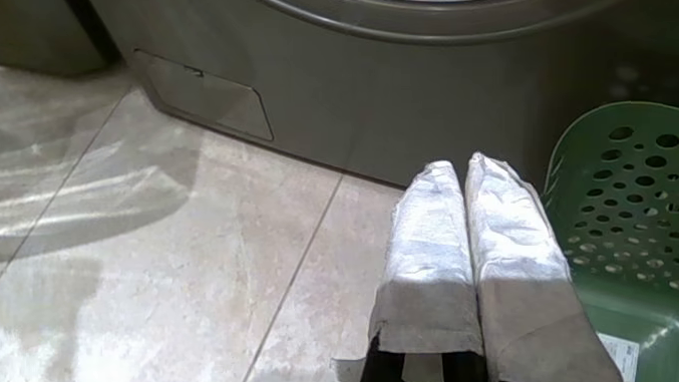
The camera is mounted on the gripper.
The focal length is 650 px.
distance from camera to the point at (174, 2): 658 mm
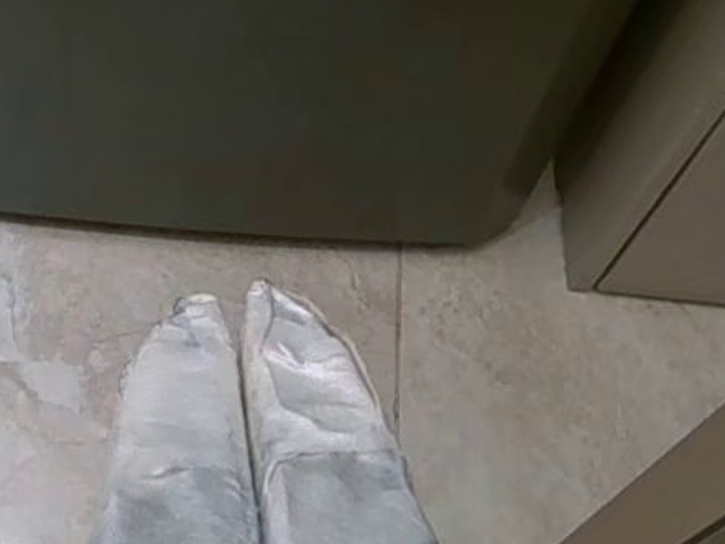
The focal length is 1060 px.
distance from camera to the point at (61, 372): 772 mm
